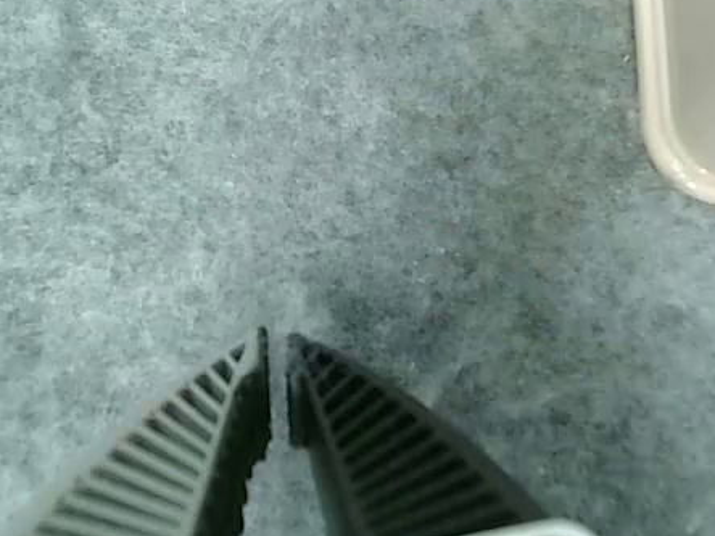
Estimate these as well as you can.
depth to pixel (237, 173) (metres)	0.143
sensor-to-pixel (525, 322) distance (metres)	0.148
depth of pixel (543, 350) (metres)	0.148
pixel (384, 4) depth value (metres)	0.147
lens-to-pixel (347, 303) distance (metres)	0.145
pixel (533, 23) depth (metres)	0.149
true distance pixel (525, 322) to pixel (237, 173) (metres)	0.064
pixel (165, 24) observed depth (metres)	0.142
